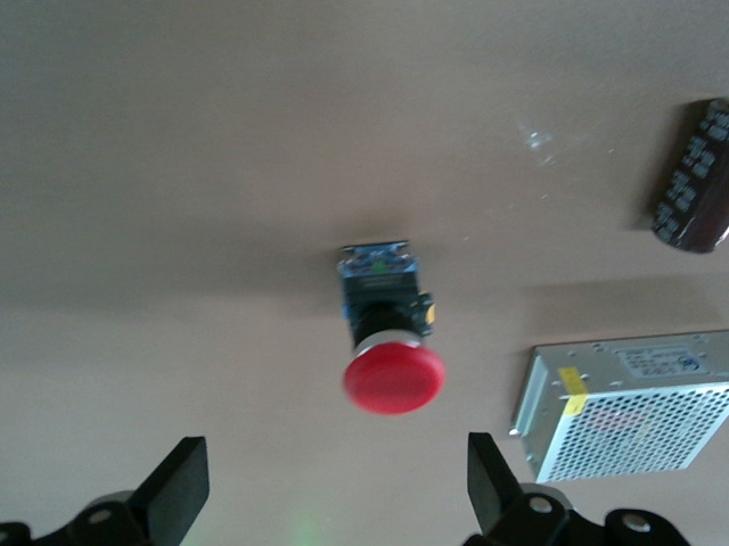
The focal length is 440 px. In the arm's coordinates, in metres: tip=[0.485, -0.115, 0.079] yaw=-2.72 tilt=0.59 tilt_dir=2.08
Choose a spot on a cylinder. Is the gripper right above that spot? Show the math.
Cylinder: pixel (695, 178)
Going straight down, the gripper lands at: (336, 291)
Offset right in the image: about 0.158 m
Offset up in the image: about 0.064 m
Image right, in the arm's axes = (cos(yaw), sin(yaw)) = (cos(-2.72), sin(-2.72)) = (-0.912, -0.409)
Image up, in the arm's axes = (-sin(yaw), cos(yaw)) = (0.409, -0.912)
Move = offset right * image right + offset up * image up = 0.158 * (-0.912, -0.409) + 0.064 * (0.409, -0.912) = (-0.118, -0.123) m
Target = tip + move = (0.485, -0.115) + (-0.118, -0.123) = (0.367, -0.238) m
Length of the move = sqrt((-0.118)^2 + (-0.123)^2) = 0.170 m
Lined up (within 0.02 m)? 0.170 >= 0.02, so no
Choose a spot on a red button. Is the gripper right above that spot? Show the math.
Red button: pixel (393, 375)
Going straight down, the gripper lands at: (336, 291)
Offset right in the image: about 0.021 m
Offset up in the image: about 0.020 m, ignoring height (the point only appears below the landing spot because of the viewpoint)
Image right, in the arm's axes = (cos(yaw), sin(yaw)) = (cos(-2.72), sin(-2.72)) = (-0.912, -0.409)
Image up, in the arm's axes = (-sin(yaw), cos(yaw)) = (0.409, -0.912)
Move = offset right * image right + offset up * image up = 0.021 * (-0.912, -0.409) + 0.020 * (0.409, -0.912) = (-0.011, -0.027) m
Target = tip + move = (0.485, -0.115) + (-0.011, -0.027) = (0.474, -0.142) m
Length of the move = sqrt((-0.011)^2 + (-0.027)^2) = 0.029 m
Lined up (within 0.02 m)? 0.029 >= 0.02, so no
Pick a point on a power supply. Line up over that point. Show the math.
Power supply: pixel (628, 404)
Going straight down, the gripper lands at: (336, 291)
Offset right in the image: about 0.161 m
Offset up in the image: about -0.064 m
Image right, in the arm's axes = (cos(yaw), sin(yaw)) = (cos(-2.72), sin(-2.72)) = (-0.912, -0.409)
Image up, in the arm's axes = (-sin(yaw), cos(yaw)) = (0.409, -0.912)
Move = offset right * image right + offset up * image up = 0.161 * (-0.912, -0.409) + (-0.064) * (0.409, -0.912) = (-0.173, -0.007) m
Target = tip + move = (0.485, -0.115) + (-0.173, -0.007) = (0.312, -0.122) m
Length of the move = sqrt((-0.173)^2 + (-0.007)^2) = 0.173 m
Lined up to begin with (within 0.02 m)? 0.173 >= 0.02, so no
